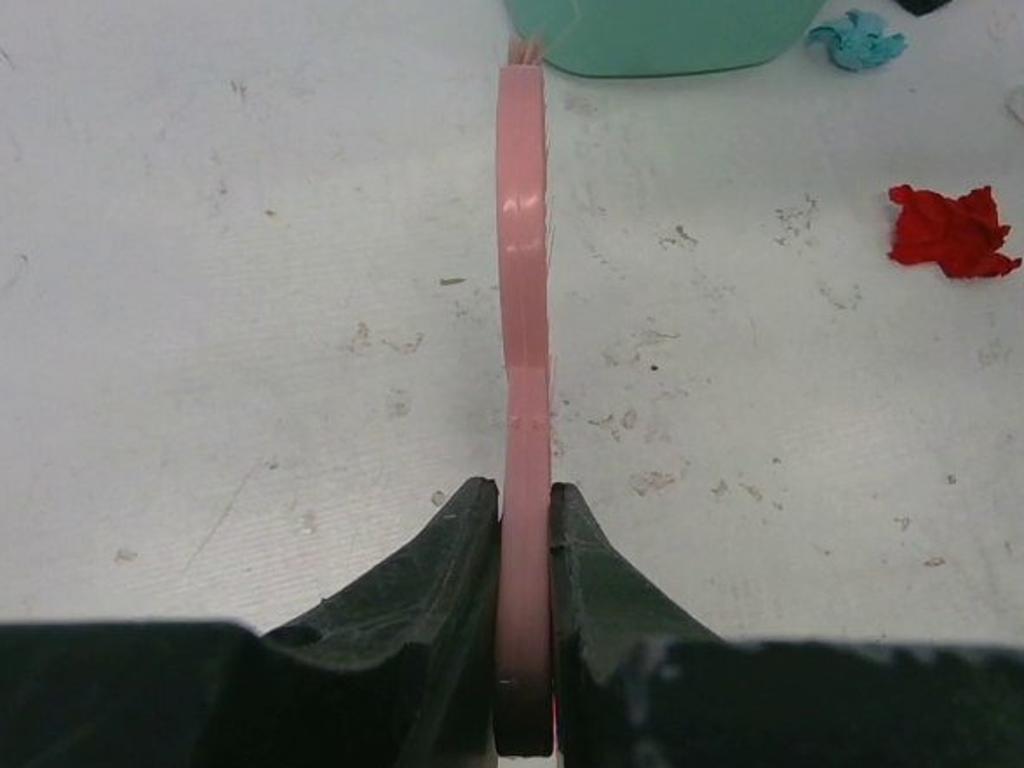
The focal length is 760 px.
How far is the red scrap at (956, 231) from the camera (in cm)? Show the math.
True size ≈ 6.1 cm
Opposite edges: (896, 231), (1009, 231)
Apparent size = 1009 - 896 = 113 px
Distance from the camera = focal length × true size / apparent size = 760 × 6.1 / 113 = 41.0 cm
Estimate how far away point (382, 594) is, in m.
0.089
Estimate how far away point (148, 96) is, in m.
0.387
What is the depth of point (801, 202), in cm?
41.9
